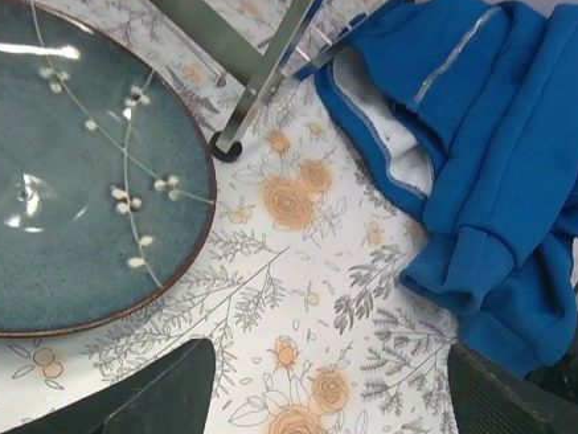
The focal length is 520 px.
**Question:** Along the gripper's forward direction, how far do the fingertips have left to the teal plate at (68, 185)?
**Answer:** The approach depth from the fingertips to the teal plate is about 15.0 cm.

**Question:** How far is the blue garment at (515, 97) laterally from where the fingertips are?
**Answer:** With respect to the gripper tips, the lateral displacement of the blue garment is 16.7 cm right.

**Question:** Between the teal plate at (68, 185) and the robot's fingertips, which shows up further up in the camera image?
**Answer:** The teal plate at (68, 185) is further up in the camera image.

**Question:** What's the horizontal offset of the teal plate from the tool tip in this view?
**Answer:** The lateral move that lines the hand up with the teal plate is 14.9 cm left.

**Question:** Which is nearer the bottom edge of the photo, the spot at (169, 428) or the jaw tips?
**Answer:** The spot at (169, 428) is nearer the bottom of the photo than the jaw tips.

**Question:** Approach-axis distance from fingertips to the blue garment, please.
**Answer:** The along-axis distance from the fingertips to the blue garment works out to 35.9 cm.

